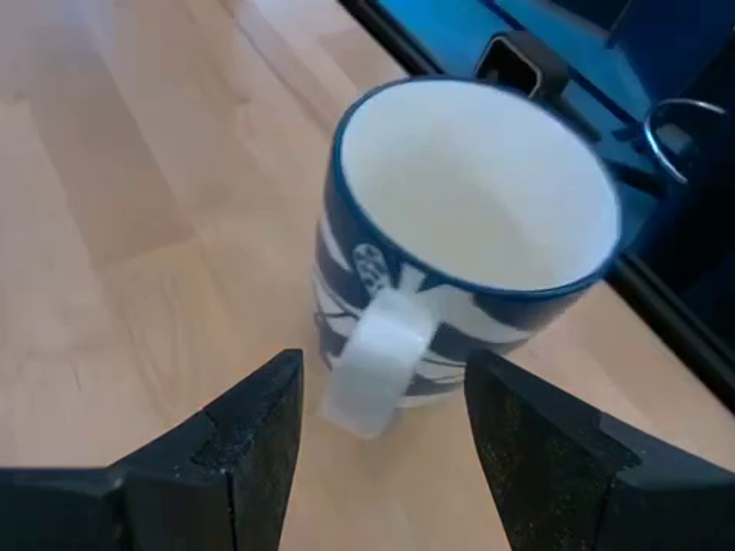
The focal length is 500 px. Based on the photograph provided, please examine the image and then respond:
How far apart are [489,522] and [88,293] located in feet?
0.634

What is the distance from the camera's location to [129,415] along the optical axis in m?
0.186

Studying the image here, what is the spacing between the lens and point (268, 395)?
3.11 inches

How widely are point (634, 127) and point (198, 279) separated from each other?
212.8 centimetres

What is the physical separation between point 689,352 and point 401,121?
202mm

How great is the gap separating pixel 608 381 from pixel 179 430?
9.24 inches

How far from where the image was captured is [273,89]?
31.6 centimetres

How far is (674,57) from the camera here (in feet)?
6.630

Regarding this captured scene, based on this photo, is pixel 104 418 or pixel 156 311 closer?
pixel 104 418

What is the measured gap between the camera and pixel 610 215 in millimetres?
150

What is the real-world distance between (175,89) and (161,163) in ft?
0.207

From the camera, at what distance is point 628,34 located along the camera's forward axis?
7.517 ft

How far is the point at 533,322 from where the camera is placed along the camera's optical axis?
13.8 cm

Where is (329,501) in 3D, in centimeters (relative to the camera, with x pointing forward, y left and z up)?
(18.7, 1.5, -8.6)

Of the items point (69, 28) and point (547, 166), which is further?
point (69, 28)

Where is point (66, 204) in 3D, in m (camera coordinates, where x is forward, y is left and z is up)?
(0.232, 0.147, 0.035)

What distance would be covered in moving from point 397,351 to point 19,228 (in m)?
0.198

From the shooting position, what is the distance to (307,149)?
11.50 inches

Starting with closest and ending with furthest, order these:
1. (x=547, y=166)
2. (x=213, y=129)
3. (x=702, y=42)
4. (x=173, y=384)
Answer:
1. (x=547, y=166)
2. (x=173, y=384)
3. (x=213, y=129)
4. (x=702, y=42)

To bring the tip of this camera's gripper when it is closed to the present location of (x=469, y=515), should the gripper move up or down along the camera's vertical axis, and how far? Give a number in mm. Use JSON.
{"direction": "down", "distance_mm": 75}

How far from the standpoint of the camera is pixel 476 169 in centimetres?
17.0

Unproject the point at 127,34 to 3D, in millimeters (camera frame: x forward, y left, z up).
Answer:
(314, 157, 158)

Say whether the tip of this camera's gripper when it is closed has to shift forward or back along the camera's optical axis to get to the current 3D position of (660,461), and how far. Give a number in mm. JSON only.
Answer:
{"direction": "back", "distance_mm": 48}

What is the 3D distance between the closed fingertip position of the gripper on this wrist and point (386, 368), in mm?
14

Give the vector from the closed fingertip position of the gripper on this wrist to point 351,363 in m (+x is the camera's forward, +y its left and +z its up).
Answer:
(0.014, 0.007, -0.002)

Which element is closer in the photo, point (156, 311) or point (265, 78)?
point (156, 311)

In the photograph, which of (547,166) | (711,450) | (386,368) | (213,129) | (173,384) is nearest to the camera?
(386,368)
